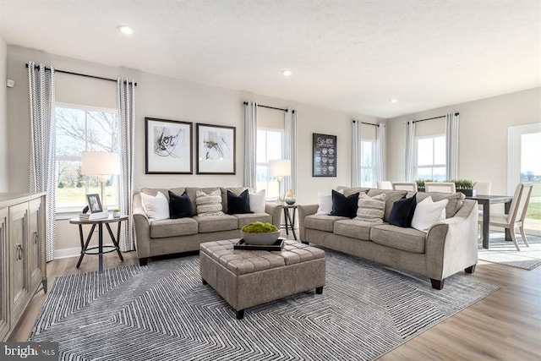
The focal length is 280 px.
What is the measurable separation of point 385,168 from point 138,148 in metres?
6.07

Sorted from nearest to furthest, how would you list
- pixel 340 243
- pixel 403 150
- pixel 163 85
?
1. pixel 340 243
2. pixel 163 85
3. pixel 403 150

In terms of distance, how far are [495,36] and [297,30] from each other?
224cm

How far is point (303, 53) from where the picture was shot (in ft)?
12.0

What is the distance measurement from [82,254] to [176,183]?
1.70 meters

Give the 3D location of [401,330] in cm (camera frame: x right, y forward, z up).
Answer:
(93, 199, -106)

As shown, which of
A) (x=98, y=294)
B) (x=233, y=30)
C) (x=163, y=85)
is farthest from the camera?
(x=163, y=85)

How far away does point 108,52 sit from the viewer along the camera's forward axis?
12.0 ft

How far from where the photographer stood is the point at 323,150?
21.2 feet

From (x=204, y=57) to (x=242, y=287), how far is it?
3.07 metres

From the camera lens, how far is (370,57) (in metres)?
3.75

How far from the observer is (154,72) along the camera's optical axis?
14.3 ft

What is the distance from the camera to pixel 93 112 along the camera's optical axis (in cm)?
409

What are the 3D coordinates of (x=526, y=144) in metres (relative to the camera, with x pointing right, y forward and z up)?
(4.76, 5.22, 0.66)

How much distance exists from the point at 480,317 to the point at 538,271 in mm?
1785

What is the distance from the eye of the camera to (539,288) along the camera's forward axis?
108 inches

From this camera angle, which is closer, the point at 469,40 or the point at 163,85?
the point at 469,40

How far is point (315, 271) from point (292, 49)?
2.67 meters

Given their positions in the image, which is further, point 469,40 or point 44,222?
point 469,40

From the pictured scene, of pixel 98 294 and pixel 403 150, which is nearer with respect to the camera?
pixel 98 294

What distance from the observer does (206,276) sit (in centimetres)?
262

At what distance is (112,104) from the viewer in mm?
4133

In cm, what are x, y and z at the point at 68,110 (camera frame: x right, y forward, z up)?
(-282, 392, 98)
